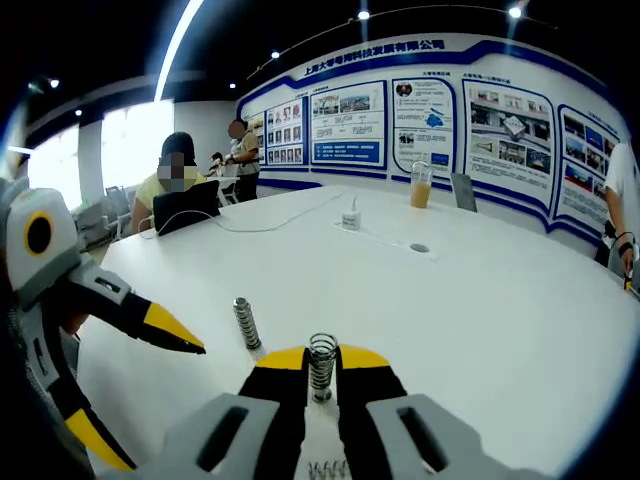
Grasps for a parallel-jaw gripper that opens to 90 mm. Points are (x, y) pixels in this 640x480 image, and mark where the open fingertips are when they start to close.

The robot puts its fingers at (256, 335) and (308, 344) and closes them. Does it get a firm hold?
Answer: No

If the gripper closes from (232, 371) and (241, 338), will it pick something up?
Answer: No

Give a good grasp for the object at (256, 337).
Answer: [[237, 347], [256, 308]]

